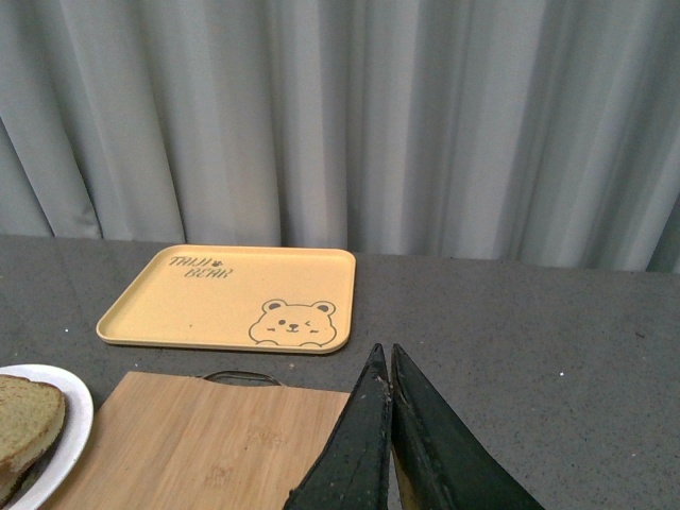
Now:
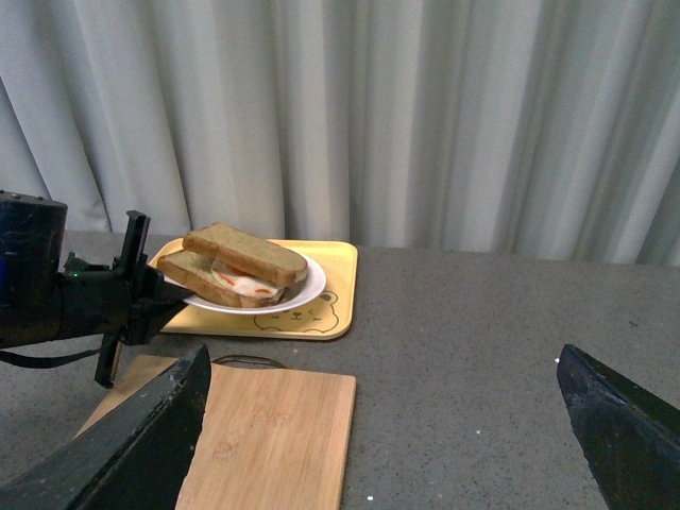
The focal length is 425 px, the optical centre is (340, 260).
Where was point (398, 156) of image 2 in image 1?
[397, 162]
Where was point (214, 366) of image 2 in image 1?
[207, 383]
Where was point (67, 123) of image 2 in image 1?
[56, 128]
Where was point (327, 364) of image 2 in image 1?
[325, 380]
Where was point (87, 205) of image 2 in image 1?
[77, 212]
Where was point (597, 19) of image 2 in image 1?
[601, 21]
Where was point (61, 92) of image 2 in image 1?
[49, 96]
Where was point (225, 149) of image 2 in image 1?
[219, 154]
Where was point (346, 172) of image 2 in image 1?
[344, 178]
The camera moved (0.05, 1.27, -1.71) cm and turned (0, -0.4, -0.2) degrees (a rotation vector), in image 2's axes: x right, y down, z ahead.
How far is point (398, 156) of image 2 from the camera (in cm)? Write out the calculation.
In image 1: (397, 162)
Lens distortion: small
Without the rotation = (397, 162) rotated by (0, 0.4, 0.2) degrees = (400, 162)
Shift in y = 162 - 156 = 6 px, too small to triangulate
Depth by eye ~ 64.6 cm
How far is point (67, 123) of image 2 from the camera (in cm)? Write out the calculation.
In image 1: (56, 128)
Lens distortion: small
Without the rotation = (56, 128) rotated by (0, 0.4, 0.2) degrees = (61, 128)
Shift in x = 61 - 67 = -6 px, too small to triangulate
Depth by eye ~ 65.9 cm
